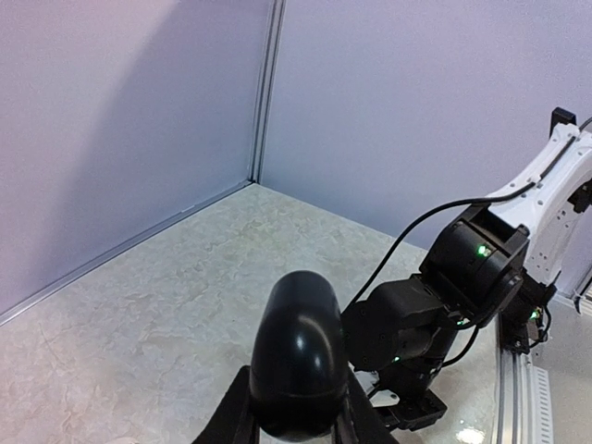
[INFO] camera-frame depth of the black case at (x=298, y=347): 6.6 cm
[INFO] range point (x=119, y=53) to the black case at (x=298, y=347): 55.4 cm
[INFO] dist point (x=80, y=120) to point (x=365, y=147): 64.5 cm
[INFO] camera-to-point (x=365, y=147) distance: 77.9 cm
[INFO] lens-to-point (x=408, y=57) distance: 64.1 cm
